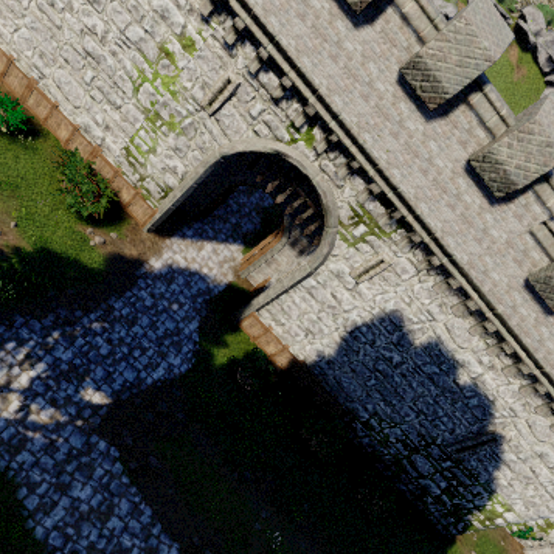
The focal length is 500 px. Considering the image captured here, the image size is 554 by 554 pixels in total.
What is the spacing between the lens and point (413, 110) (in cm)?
1386

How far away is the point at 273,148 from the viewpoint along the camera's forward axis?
15.8 metres

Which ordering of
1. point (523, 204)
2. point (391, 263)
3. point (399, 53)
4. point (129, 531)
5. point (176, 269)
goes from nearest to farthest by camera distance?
point (129, 531) → point (399, 53) → point (523, 204) → point (391, 263) → point (176, 269)

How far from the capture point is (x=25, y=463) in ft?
38.1

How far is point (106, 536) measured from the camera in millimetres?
11711

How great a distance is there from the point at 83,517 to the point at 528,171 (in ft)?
46.6

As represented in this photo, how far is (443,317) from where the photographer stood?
1725 cm

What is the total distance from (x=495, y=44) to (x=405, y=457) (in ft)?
51.6

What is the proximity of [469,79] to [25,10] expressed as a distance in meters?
13.7

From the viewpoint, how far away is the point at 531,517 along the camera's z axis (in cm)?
2067

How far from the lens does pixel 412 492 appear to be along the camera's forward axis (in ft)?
72.4

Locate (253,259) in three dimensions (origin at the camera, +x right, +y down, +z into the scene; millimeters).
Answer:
(-1052, -669, 21458)

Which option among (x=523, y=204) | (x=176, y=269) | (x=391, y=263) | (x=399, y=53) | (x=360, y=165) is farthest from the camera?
(x=176, y=269)

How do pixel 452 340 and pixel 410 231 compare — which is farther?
pixel 452 340

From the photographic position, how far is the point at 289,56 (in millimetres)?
14034

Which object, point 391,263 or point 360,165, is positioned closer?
point 360,165

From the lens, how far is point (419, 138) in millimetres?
14159

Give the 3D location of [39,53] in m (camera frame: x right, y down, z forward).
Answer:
(-8.00, -7.44, 16.77)

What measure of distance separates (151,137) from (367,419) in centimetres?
1389

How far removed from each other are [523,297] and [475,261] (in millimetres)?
1848

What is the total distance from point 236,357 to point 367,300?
5.40 m

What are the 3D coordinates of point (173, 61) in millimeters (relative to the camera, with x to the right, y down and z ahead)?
(-3241, -6573, 15615)
